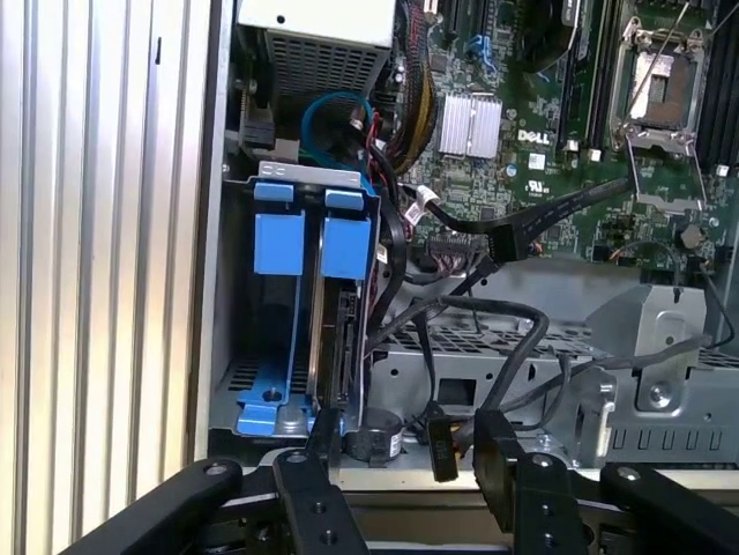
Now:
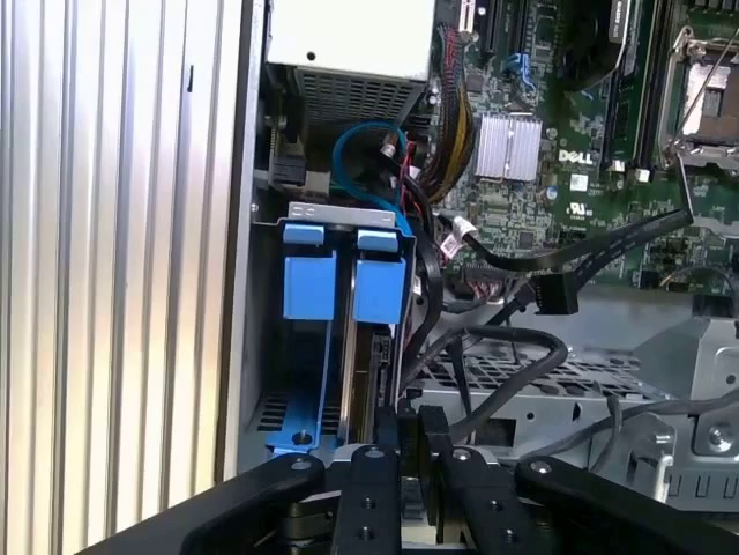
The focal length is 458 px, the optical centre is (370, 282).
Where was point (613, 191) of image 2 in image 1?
[568, 170]
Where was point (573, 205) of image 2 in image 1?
[531, 182]
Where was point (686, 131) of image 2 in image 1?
[634, 115]
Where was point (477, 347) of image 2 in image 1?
[441, 318]
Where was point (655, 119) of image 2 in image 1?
[606, 103]
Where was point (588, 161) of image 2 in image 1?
[545, 141]
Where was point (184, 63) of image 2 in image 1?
[152, 34]
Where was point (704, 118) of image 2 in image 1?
[651, 103]
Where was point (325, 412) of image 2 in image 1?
[294, 372]
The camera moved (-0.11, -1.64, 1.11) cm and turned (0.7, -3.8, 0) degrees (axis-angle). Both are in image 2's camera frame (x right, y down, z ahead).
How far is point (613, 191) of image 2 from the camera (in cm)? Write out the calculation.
In image 1: (568, 170)
Lens distortion: small
Corrected for the turn = (568, 170) rotated by (-0.7, 3.8, 0) degrees = (605, 172)
Parallax in y = 172 − 191 = -19 px
Pixels from centre = 172 − 282 = -110 px
Depth = (focal length × move down − pixels from centre × move ahead) / parallax = (458 × (-1.64) − (-110) × 1.11) / (-19) = (-751.12 − (-122.1)) / (-19) = -629.02 / (-19) = 33.1 cm
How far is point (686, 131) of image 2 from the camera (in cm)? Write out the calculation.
In image 1: (634, 115)
Lens distortion: small
Corrected for the turn = (634, 115) rotated by (-0.7, 3.8, 0) degrees = (675, 114)
Parallax in y = 114 − 131 = -17 px
Pixels from centre = 114 − 282 = -168 px
Depth = (focal length × move down − pixels from centre × move ahead) / parallax = (458 × (-1.64) − (-168) × 1.11) / (-17) = (-751.12 − (-186.48)) / (-17) = -564.64 / (-17) = 33.2 cm
